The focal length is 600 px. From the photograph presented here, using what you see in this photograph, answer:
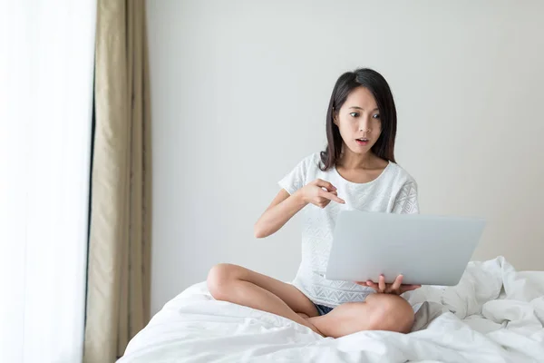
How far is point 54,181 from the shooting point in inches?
90.5

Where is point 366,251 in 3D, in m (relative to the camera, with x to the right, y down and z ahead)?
(0.23, 0.17, 1.50)

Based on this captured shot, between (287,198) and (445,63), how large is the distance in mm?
1672

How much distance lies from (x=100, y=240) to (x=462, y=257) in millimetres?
1610

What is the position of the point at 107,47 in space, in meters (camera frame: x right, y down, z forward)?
(-0.71, -0.58, 2.60)

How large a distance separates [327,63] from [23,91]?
162cm

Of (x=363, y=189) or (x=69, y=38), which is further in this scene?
(x=69, y=38)

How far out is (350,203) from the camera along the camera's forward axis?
1888 millimetres

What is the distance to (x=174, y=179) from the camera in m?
3.15

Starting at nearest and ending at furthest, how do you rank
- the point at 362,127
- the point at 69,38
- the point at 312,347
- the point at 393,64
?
1. the point at 312,347
2. the point at 362,127
3. the point at 69,38
4. the point at 393,64

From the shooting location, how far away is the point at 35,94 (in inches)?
82.3

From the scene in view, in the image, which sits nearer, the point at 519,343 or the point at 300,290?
the point at 519,343

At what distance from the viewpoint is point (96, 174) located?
259cm

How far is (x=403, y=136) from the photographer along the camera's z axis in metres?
3.14

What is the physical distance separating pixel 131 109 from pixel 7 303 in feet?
3.88

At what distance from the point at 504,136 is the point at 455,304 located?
1.60m

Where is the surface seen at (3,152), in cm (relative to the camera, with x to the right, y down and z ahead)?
(-84, -9, 189)

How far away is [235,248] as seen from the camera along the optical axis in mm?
3172

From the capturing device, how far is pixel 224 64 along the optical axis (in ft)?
10.3

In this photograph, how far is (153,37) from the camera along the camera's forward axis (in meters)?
3.13

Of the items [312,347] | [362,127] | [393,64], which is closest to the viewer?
[312,347]

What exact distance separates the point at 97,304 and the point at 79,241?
0.28 m

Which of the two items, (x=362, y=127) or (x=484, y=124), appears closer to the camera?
(x=362, y=127)
